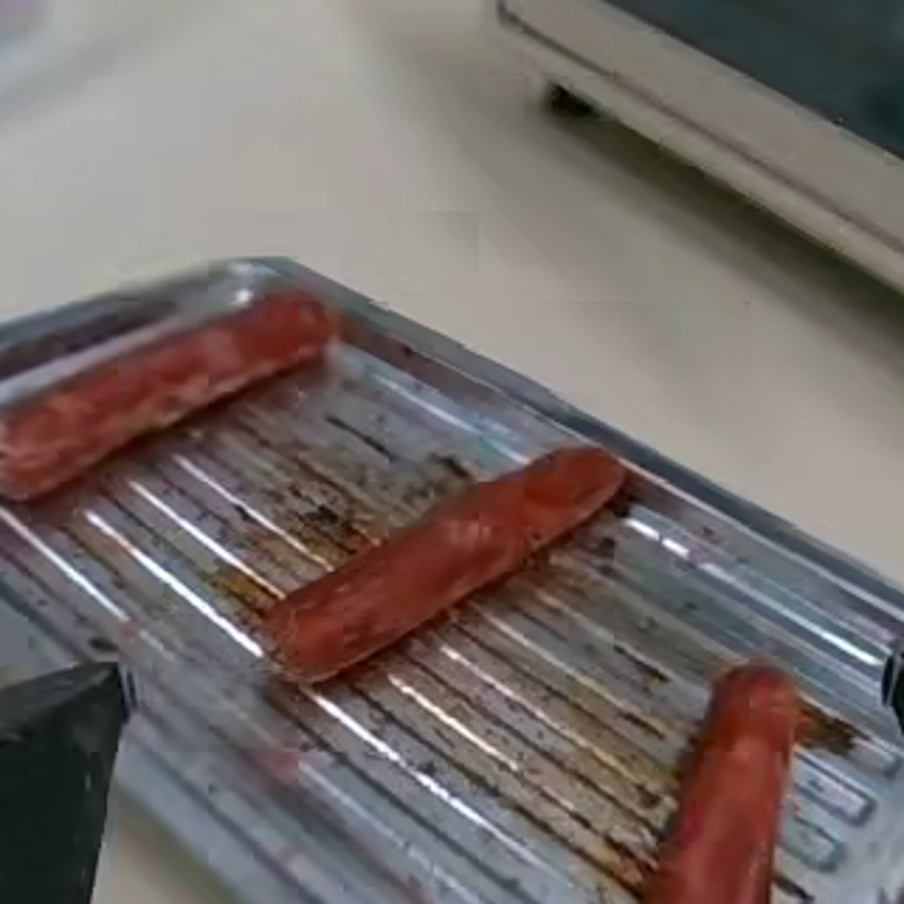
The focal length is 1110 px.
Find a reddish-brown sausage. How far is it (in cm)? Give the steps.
Pixel: (494, 525)
Endpoints: (423, 520), (468, 595)
Span in the image = √((468 − 423)² + (595 − 520)²) = 87 px
Actual span ≈ 1.7 cm
Depth = focal length × actual span ÷ span in the image = 1110 × 1.7 ÷ 87 = 21.7 cm
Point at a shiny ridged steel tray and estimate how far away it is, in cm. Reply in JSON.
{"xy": [437, 820], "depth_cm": 19.0}
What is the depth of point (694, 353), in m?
0.31
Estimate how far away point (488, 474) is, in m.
0.25
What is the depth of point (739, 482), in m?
0.27
